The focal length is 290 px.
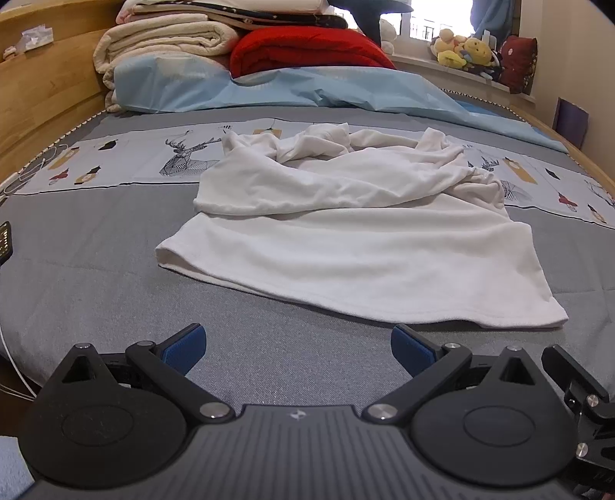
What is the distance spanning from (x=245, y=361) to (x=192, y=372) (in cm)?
4.6

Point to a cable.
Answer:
(23,177)

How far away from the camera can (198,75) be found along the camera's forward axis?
75.7 cm

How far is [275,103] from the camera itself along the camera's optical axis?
2.548 ft

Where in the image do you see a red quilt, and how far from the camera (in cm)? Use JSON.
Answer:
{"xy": [308, 50], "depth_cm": 73.2}

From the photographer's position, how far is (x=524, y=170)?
0.538m

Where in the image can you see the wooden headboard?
[42,100]

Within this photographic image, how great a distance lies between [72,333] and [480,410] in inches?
13.30

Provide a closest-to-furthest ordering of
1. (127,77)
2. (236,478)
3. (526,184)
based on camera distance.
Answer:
(236,478), (526,184), (127,77)

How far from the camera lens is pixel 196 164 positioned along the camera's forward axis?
0.487 metres

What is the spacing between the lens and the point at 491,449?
1.58 inches

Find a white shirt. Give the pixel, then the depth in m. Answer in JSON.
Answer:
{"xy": [358, 227], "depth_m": 0.341}

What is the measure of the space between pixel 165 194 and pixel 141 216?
60 millimetres

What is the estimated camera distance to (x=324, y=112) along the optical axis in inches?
28.42

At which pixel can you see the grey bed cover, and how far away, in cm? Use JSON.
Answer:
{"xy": [115, 269], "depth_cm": 29.6}

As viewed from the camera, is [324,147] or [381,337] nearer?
[381,337]

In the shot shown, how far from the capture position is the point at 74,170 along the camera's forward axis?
51.8cm

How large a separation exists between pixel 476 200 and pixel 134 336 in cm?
49.0

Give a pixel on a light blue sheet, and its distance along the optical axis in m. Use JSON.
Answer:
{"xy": [308, 90], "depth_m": 0.765}

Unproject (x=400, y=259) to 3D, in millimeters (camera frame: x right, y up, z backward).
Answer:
(111, 0, -303)

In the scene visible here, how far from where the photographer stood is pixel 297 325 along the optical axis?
24.9 centimetres

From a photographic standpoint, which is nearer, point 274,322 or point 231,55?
point 274,322

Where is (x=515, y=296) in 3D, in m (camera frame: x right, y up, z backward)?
(0.247, -0.043, -0.260)
